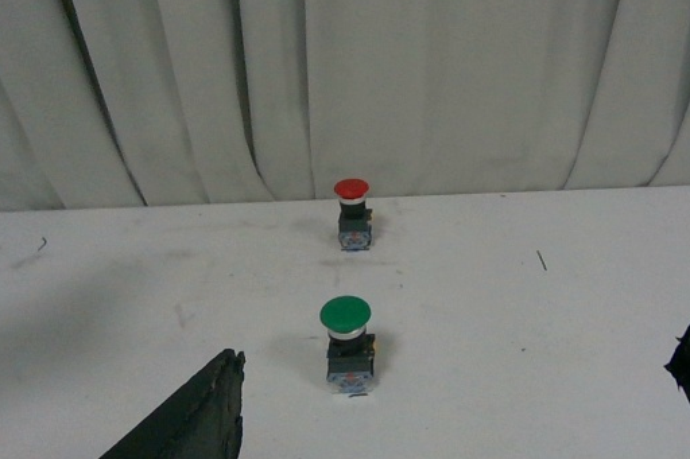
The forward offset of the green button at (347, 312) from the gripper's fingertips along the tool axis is 24.2 centimeters.
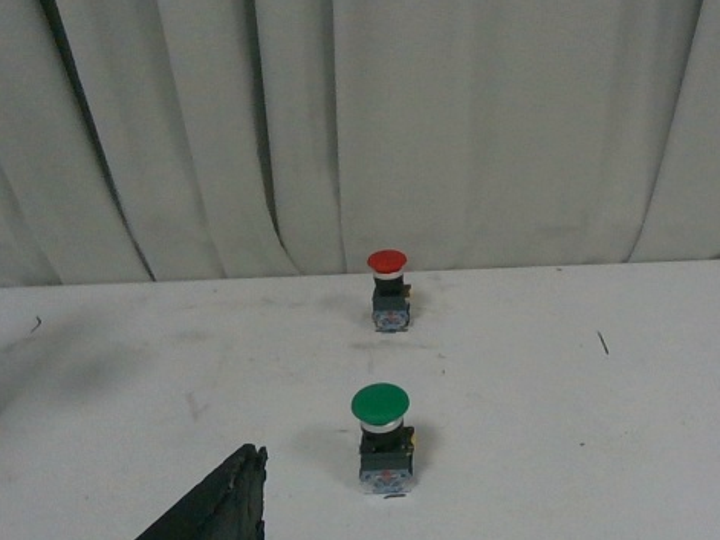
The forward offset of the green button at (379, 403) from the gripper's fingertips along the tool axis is 24.2 centimeters.
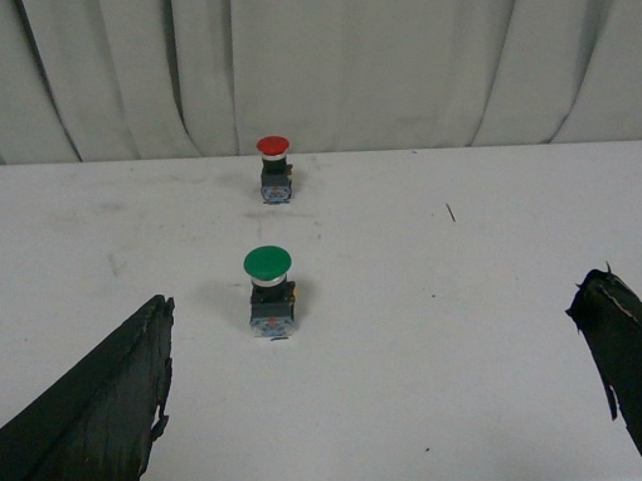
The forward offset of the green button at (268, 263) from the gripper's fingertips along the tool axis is 23.9 centimeters.
